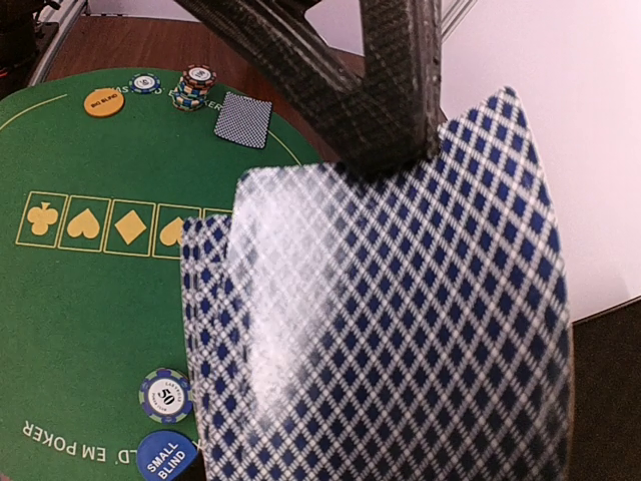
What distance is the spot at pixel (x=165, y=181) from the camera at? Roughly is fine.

311 mm.

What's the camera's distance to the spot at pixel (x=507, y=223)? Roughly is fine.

47 mm.

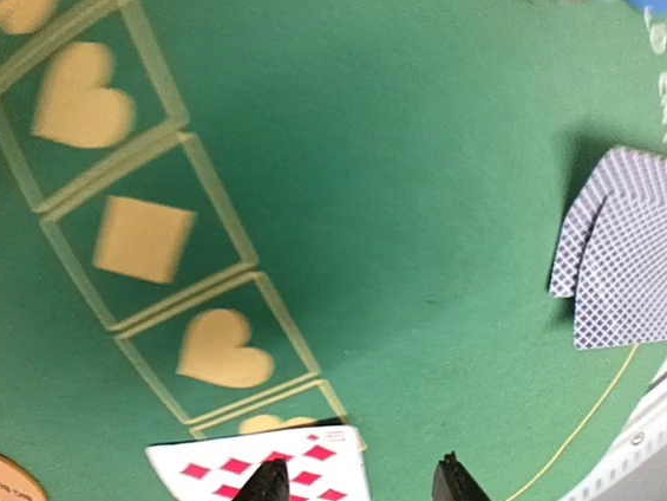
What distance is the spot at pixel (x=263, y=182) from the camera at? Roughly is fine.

109 mm.

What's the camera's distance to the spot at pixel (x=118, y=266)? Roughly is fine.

112 mm.

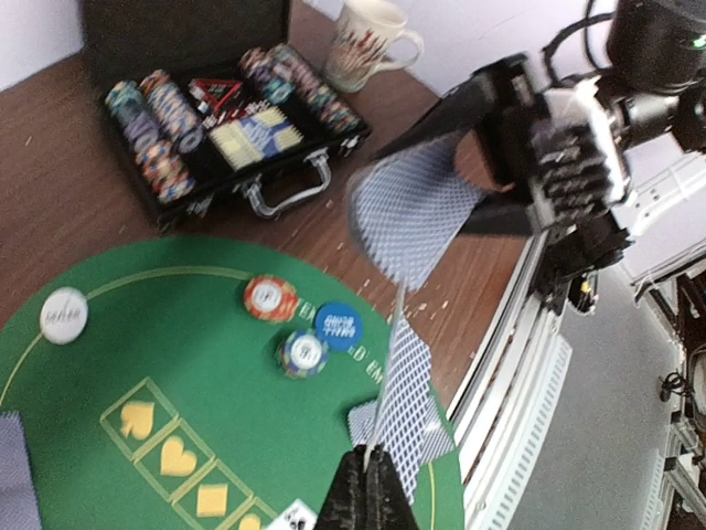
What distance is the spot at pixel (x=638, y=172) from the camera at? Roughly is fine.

528 mm.

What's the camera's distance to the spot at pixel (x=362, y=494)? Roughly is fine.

75 mm.

